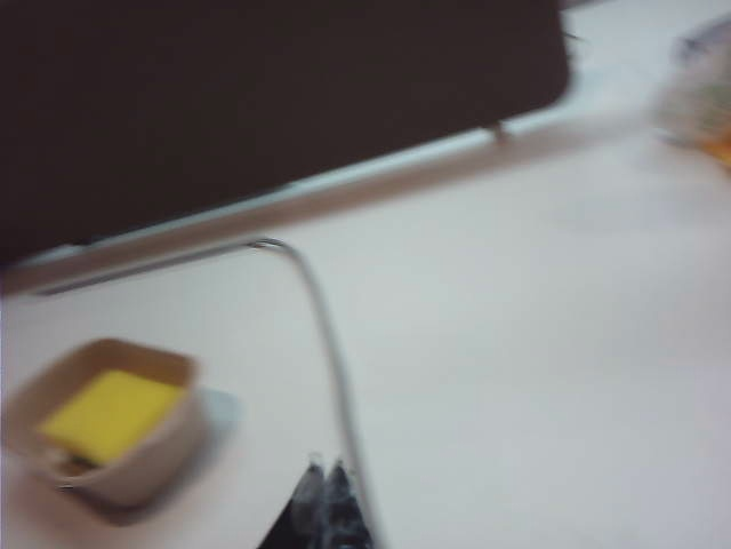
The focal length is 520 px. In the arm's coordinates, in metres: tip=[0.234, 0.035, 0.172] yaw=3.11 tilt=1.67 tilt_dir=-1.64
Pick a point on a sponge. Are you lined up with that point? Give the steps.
Sponge: pixel (120, 405)
Going straight down, the gripper lands: below the picture
Error right in the picture ≈ -0.231 m
Error up in the picture ≈ 0.229 m
Picture right, in the arm's axes = (cos(yaw), sin(yaw)) = (cos(3.11), sin(3.11)) = (-1.000, 0.032)
Picture up, in the arm's axes = (-sin(yaw), cos(yaw)) = (-0.032, -1.000)
Move = error right × picture right + error up × picture up = -0.231 × (-1.000, 0.032) + 0.229 × (-0.032, -1.000) = (0.224, -0.236) m
Goal = tip + move = (0.234, 0.035) + (0.224, -0.236) = (0.458, -0.201) m
Length of the move = √(0.224² + (-0.236)²) = 0.325 m
Lined up (within 0.02 m)? 0.325 ≥ 0.02, so no
